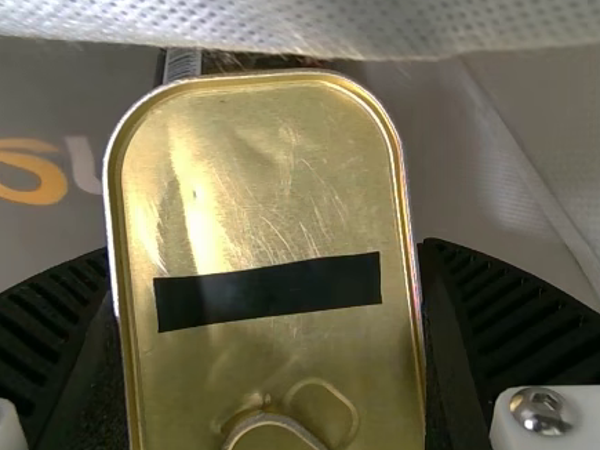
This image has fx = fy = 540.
Please tell me the depth of the spot at pixel (173, 153) as seen from the camera.
1. 9.6 centimeters 2. 20.6 centimeters
Answer:
1
Please tell me the depth of the spot at pixel (214, 242) as seen from the camera.
1. 9.7 centimeters 2. 19.7 centimeters 3. 13.8 centimeters
Answer:
1
Please tell me the depth of the spot at pixel (167, 175) as seen from the camera.
1. 5.0 centimeters 2. 9.6 centimeters
Answer:
2
Please tell me the depth of the spot at pixel (163, 446) as seen from the camera.
1. 9.7 centimeters 2. 32.9 centimeters 3. 17.8 centimeters 4. 5.2 centimeters
Answer:
1
